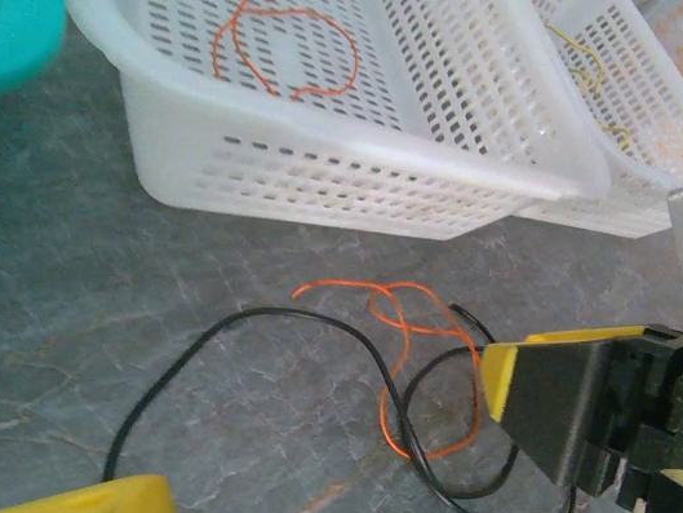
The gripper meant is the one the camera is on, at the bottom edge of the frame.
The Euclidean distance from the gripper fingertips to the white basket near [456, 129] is 31.2 centimeters.
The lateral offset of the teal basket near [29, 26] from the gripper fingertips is 8.9 centimeters to the left.
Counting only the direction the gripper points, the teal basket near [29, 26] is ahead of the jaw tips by 6.4 centimeters.
